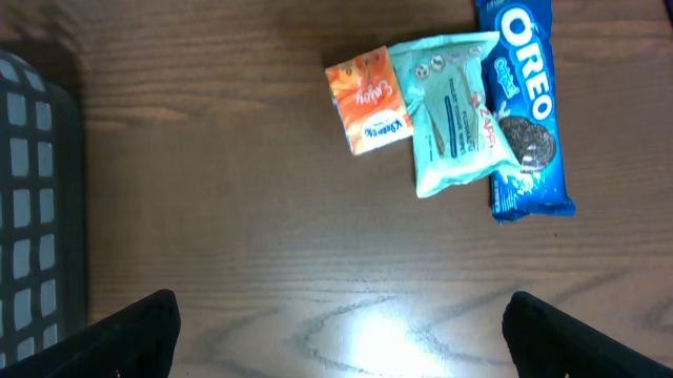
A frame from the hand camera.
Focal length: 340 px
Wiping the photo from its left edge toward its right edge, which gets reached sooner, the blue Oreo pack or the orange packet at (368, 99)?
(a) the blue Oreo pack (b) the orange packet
(b) the orange packet
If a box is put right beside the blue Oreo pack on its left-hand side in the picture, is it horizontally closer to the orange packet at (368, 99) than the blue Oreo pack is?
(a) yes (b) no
(a) yes
